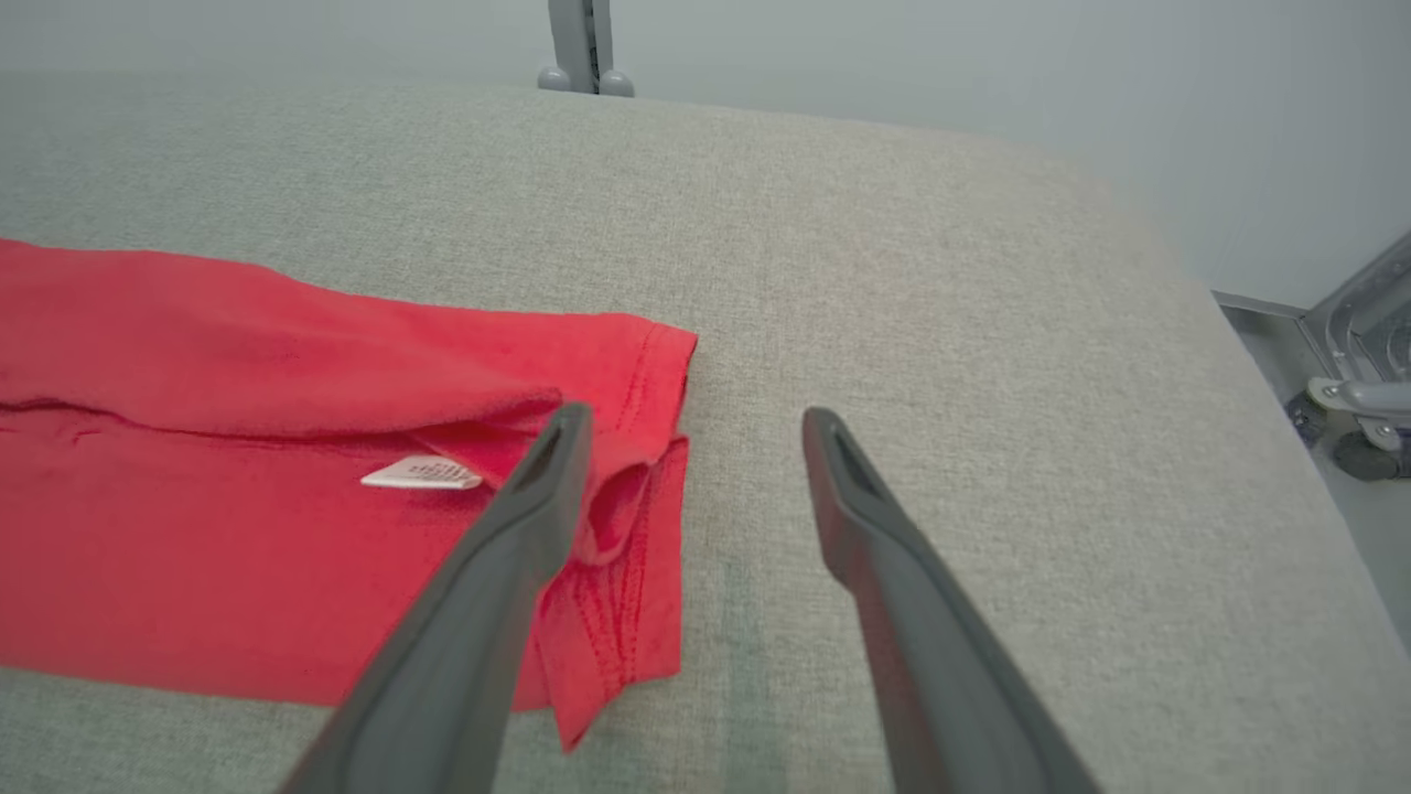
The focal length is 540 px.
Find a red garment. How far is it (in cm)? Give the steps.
Pixel: (217, 387)
Edges: (306, 702), (360, 296)
Span in the image = sqrt((360 - 306)^2 + (702 - 296)^2) = 410 px
Physical span: about 13.4 cm
Distance from the camera = focal length * physical span / span in the image = 540 * 13.4 / 410 = 17.6 cm
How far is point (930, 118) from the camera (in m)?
0.593
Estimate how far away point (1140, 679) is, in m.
0.156
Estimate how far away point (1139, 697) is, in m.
0.153
